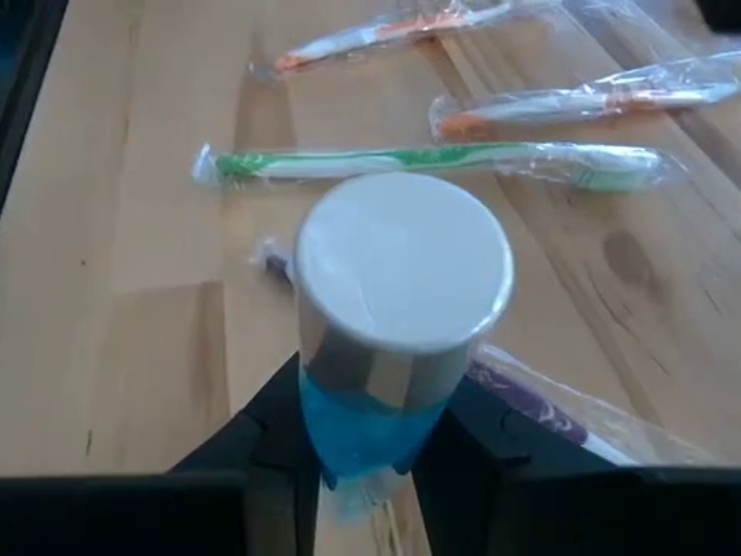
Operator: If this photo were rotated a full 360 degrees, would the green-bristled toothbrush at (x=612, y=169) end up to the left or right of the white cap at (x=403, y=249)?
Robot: right
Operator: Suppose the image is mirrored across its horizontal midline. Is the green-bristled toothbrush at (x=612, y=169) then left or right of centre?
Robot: right
